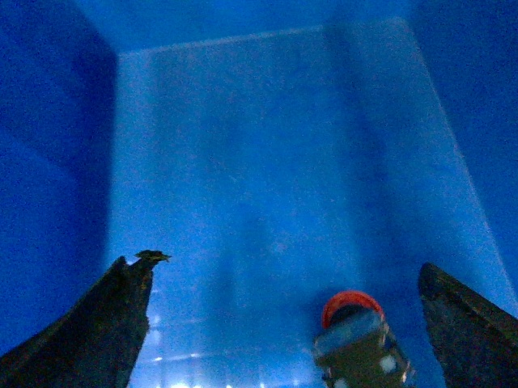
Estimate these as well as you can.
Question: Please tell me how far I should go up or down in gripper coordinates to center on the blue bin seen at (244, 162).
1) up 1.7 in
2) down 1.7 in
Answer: 2)

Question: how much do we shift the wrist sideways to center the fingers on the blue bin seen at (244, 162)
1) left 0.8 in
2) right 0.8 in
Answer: 1)

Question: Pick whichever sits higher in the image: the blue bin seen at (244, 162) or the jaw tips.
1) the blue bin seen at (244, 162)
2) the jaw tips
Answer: 1)

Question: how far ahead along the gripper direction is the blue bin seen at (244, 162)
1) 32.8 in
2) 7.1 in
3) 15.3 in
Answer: 2)

